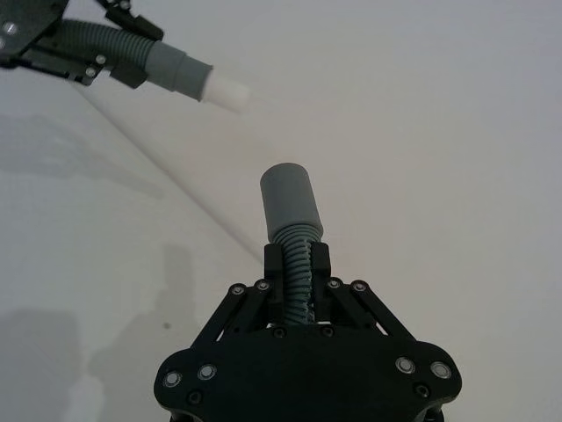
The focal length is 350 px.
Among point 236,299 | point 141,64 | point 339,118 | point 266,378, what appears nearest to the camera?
point 266,378

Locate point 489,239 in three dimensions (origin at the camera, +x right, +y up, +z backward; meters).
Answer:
(0.214, -0.029, -0.354)

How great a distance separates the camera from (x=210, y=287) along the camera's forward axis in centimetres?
29.3

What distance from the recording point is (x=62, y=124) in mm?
346

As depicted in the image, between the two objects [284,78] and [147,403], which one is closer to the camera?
[147,403]

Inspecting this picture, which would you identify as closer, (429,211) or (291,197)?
(291,197)

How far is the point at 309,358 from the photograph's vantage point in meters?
0.104

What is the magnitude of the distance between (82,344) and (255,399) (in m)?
0.172

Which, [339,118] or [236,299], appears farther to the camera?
[339,118]

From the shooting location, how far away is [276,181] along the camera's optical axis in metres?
0.178

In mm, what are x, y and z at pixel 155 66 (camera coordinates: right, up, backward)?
(-72, 82, -194)

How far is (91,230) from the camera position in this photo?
0.277m

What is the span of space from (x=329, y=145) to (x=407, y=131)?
3.36 inches

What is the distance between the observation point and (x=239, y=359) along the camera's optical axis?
0.105 metres

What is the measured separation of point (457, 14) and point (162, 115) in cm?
35.1

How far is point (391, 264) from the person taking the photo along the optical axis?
0.410 meters

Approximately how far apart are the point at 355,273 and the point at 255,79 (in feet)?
0.875

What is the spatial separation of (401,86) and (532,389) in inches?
13.80

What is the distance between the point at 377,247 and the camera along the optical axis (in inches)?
16.19

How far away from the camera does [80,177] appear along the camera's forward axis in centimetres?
31.1

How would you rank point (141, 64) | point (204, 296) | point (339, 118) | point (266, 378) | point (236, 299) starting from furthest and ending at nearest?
point (339, 118) → point (204, 296) → point (141, 64) → point (236, 299) → point (266, 378)

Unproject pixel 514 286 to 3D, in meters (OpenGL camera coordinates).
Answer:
(0.242, -0.079, -0.358)

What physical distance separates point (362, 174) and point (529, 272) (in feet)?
0.643
